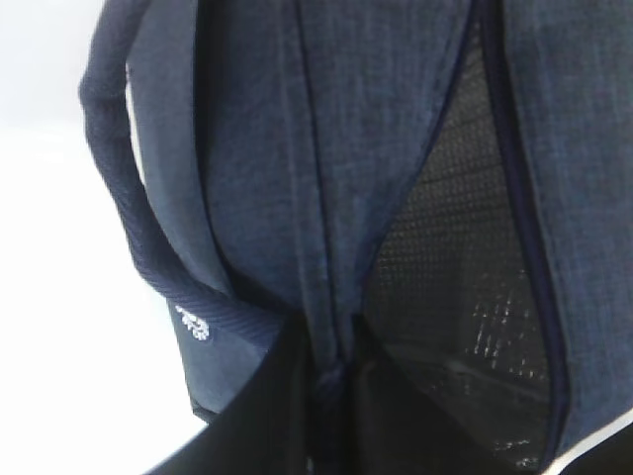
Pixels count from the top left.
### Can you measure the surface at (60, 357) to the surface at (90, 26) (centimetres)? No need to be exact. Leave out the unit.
21

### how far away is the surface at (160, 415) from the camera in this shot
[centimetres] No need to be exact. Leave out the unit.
31

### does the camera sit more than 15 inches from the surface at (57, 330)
No

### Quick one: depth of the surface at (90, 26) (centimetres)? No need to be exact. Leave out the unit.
31

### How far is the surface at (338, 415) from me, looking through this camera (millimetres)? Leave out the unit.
96

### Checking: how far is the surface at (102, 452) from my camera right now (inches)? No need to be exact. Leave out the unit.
12

